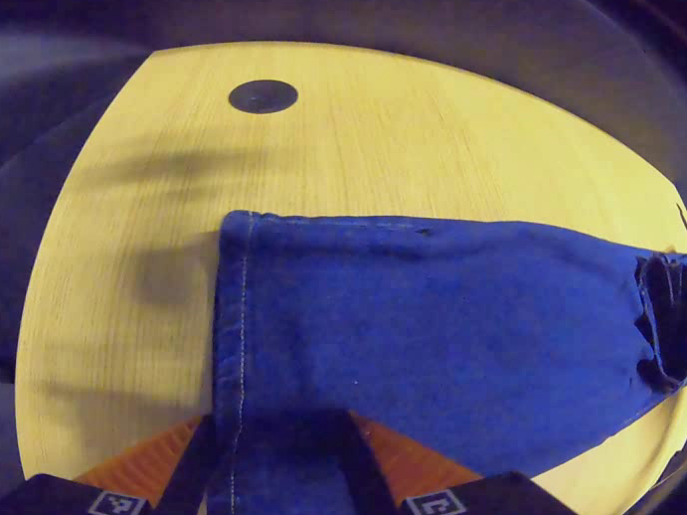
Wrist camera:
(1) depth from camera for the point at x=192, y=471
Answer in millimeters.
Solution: 81
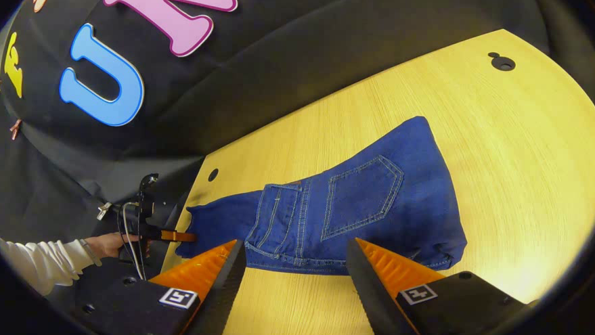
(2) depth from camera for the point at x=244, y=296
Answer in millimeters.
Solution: 316
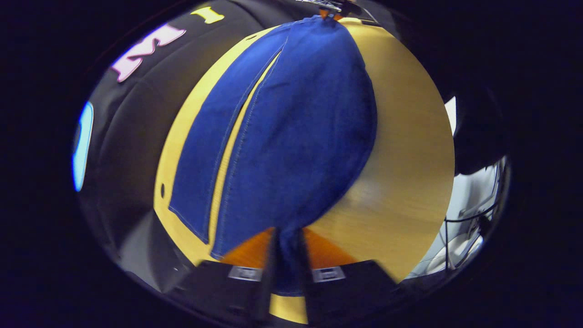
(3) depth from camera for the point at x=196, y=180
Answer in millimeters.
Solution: 247
